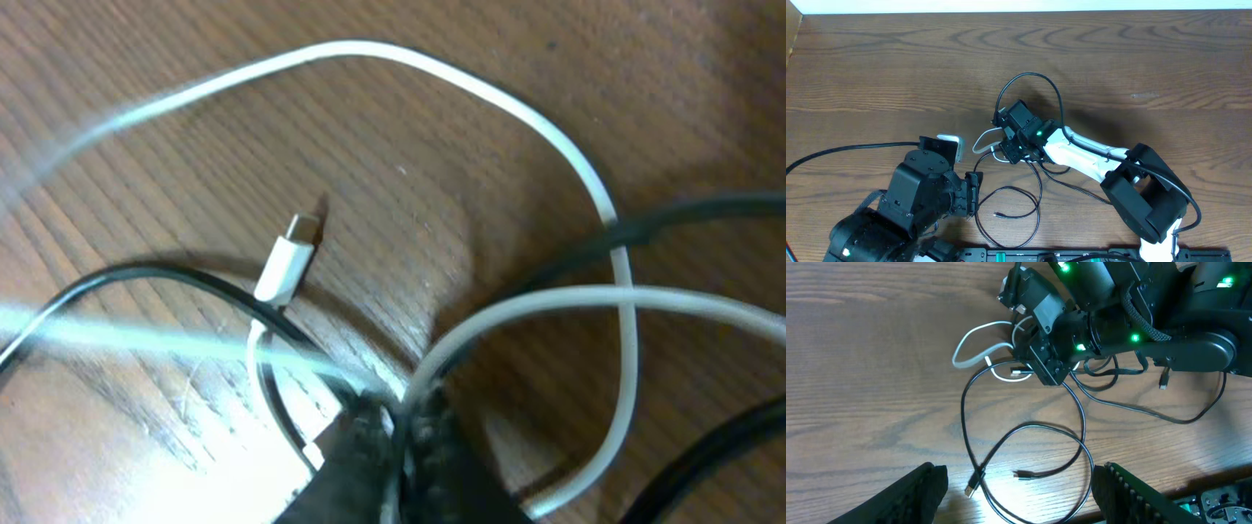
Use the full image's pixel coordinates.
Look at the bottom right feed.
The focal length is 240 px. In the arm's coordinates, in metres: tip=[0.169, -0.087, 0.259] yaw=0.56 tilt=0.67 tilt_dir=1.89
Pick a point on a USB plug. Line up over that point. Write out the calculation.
USB plug: at (974, 482)
Spot straight below the gripper: (985, 449)
Gap right in the image ~ -0.015 m
Gap up in the image ~ -0.047 m
Image right, in the arm's axes = (cos(yaw), sin(yaw)) = (cos(0.56), sin(0.56)) = (0.847, 0.531)
Image up, in the arm's axes = (-sin(yaw), cos(yaw)) = (-0.531, 0.847)
Move = gap right * image right + gap up * image up = -0.015 * (0.847, 0.531) + (-0.047) * (-0.531, 0.847) = (0.012, -0.048) m
Target = tip + move = (0.169, -0.087) + (0.012, -0.048) = (0.181, -0.135) m
Distance to move = sqrt(0.012**2 + (-0.048)**2) = 0.049 m
Lined up to begin with (within 0.02 m)? 0.049 >= 0.02, so no
